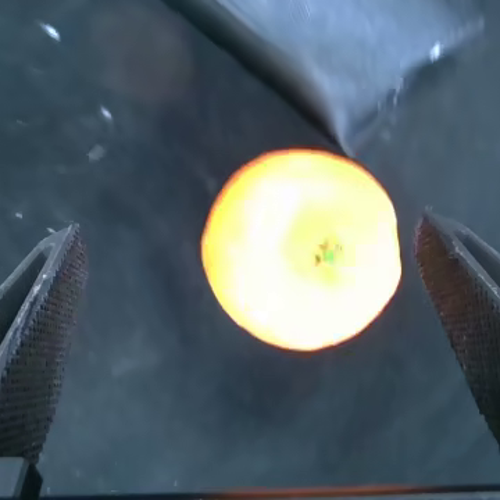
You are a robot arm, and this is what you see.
* **the orange distance from lens:** 147 millimeters
* **the orange width:** 70 millimeters
